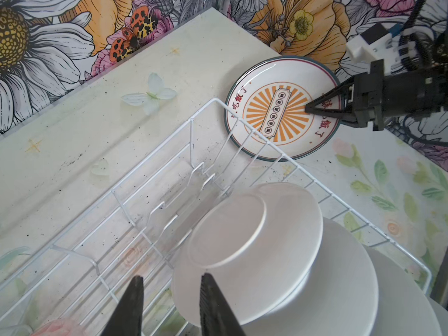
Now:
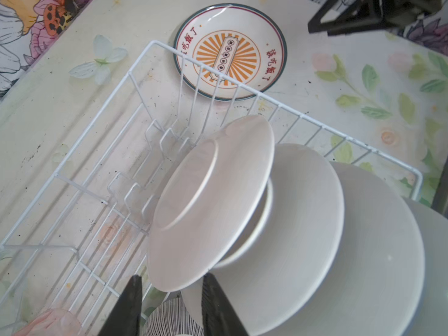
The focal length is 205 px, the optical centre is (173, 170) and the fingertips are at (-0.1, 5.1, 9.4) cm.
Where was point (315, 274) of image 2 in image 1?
out of view
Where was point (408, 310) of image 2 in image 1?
out of view
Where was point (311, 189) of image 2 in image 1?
[349, 269]
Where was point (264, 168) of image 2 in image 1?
[315, 240]
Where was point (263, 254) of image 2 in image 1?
[293, 319]
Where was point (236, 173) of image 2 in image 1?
[290, 237]
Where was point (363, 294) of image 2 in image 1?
out of view
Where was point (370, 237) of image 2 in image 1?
[397, 324]
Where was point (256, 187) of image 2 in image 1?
[309, 256]
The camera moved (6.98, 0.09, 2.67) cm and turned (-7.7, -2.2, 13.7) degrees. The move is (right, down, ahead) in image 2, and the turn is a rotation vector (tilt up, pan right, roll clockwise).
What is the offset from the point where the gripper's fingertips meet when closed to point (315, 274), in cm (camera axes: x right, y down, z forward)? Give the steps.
Match in image 1: out of view, so can't triangulate
Estimated depth ≈ 13.1 cm
Right of the camera ≈ 9.1 cm
Down from the camera ≈ 6.2 cm
From the fingertips = (right, down, depth) - fingertips = (9.1, 6.2, 13.1) - (-0.1, 5.1, 9.4) = (9.2, 1.1, 3.7) cm
Between the fingers? no
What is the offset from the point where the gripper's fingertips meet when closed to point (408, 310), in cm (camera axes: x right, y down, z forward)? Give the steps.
Match in image 1: out of view, so can't triangulate
Estimated depth ≈ 12.0 cm
Right of the camera ≈ 13.8 cm
Down from the camera ≈ 7.6 cm
From the fingertips = (right, down, depth) - fingertips = (13.8, 7.6, 12.0) - (-0.1, 5.1, 9.4) = (13.9, 2.5, 2.6) cm
Between the fingers? no
